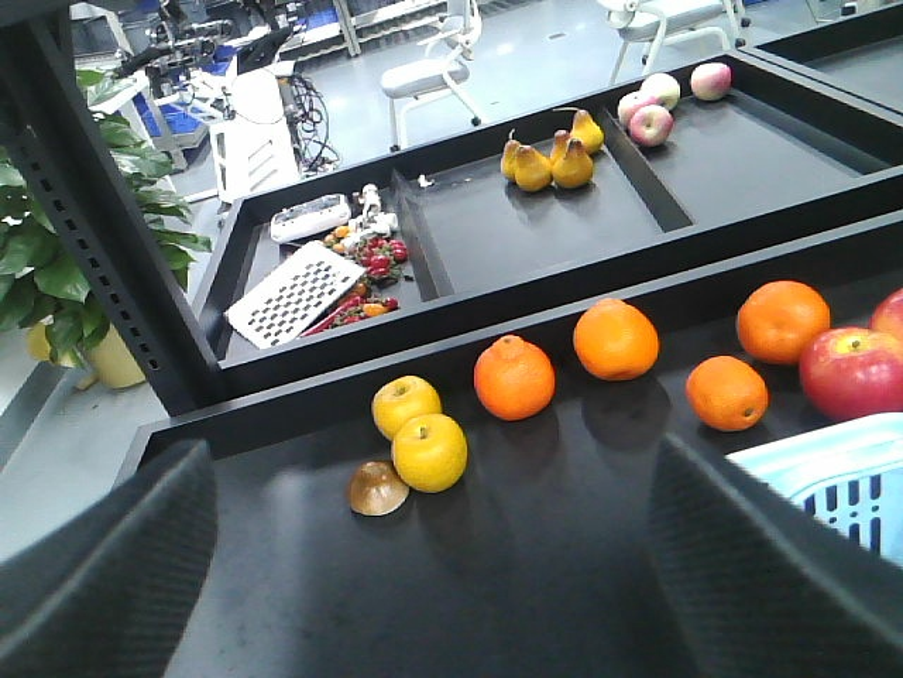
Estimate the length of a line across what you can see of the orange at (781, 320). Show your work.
Real span: about 9.1 cm
Opposite edges: (751, 354), (811, 288)
Span in pixels = sqrt((811 - 751)^2 + (354 - 288)^2) = 89 px
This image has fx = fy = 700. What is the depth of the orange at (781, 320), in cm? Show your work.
Distance = focal length * real span / span in pixels = 700 * 9.1 / 89 = 71.6 cm
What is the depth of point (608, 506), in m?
0.679
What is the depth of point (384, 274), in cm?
119.1
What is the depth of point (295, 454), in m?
0.869
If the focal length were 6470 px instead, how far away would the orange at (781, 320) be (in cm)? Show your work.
Distance = focal length * real span / span in pixels = 6470 * 9.1 / 89 = 661.5 cm
